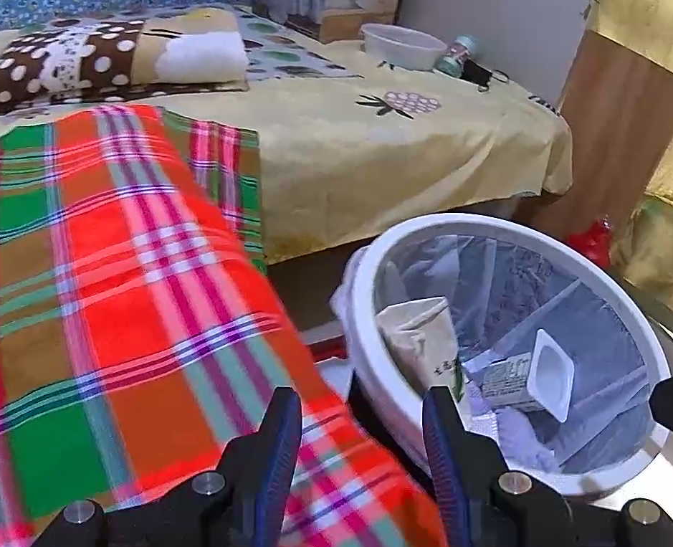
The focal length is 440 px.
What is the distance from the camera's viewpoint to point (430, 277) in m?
0.360

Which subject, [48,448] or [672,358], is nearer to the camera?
[48,448]

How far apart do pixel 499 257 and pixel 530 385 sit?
0.383 feet

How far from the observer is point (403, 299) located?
0.353 m

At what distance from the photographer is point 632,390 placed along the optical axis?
269 millimetres

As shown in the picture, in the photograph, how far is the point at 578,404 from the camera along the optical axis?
0.318 meters

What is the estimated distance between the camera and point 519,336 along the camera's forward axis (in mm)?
390

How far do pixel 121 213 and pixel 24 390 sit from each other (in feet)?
0.435

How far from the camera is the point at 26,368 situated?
17.3cm

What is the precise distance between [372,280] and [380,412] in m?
0.084

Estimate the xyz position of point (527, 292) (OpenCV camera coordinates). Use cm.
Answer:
(17.2, 1.6, 37.3)

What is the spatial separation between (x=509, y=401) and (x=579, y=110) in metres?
0.883

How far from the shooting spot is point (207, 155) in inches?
18.90

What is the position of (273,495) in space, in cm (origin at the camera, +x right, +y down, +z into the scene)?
(-1.3, 4.3, 7.9)

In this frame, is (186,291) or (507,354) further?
(507,354)

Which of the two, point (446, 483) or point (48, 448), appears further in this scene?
point (48, 448)

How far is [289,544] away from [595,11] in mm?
1160

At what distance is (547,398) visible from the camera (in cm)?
31.1

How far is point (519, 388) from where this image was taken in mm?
308

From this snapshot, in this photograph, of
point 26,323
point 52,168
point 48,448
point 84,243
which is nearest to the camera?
point 48,448

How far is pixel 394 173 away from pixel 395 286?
0.405m

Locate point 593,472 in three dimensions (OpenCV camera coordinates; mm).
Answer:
(133, 104, 185)

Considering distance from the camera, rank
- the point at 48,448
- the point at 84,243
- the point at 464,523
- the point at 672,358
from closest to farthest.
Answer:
the point at 464,523 → the point at 48,448 → the point at 84,243 → the point at 672,358
